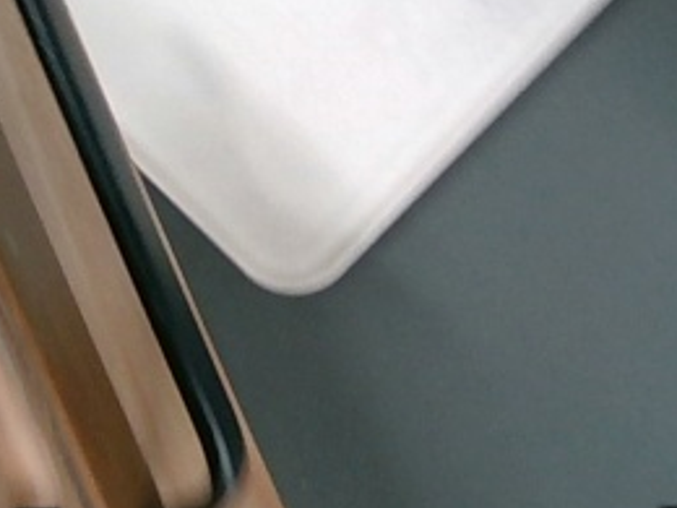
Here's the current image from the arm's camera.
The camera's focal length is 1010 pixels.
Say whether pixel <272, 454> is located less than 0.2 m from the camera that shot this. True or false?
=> false
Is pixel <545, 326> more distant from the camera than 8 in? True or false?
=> true
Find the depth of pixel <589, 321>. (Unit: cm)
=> 49.9 cm
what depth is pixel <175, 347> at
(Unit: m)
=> 0.208 m
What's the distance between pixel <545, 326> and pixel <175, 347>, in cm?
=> 32.6 cm
